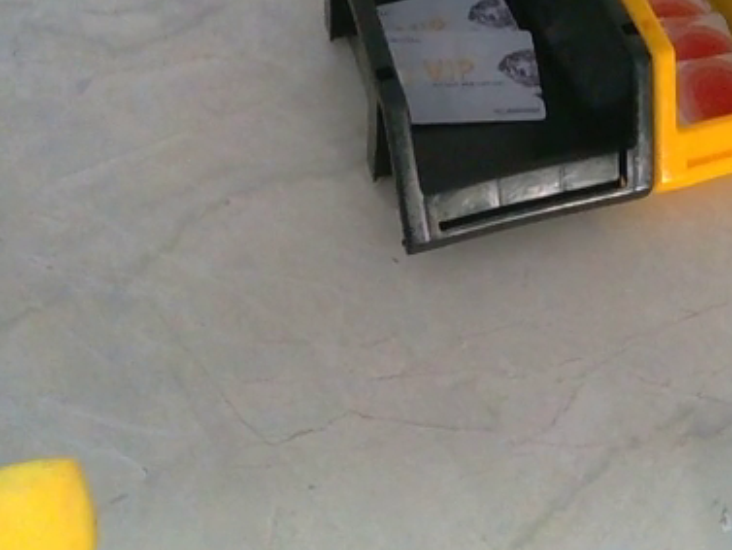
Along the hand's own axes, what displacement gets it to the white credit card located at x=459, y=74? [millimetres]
Left 4 mm, down 41 mm, forward 324 mm.
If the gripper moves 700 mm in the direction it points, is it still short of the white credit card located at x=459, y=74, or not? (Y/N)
N.
